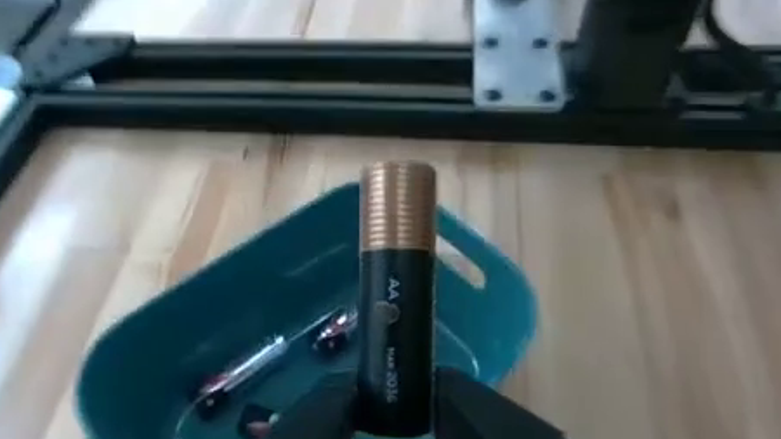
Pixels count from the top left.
**Sliding the teal bin located at [153, 387] straight sideways out of the frame, which way is the shorter trip, left or right?**
left

**After a pan to centre the teal bin located at [153, 387] that goes twice as far as needed, on which side of centre does the teal bin located at [153, 387] end up, right or left?**
right

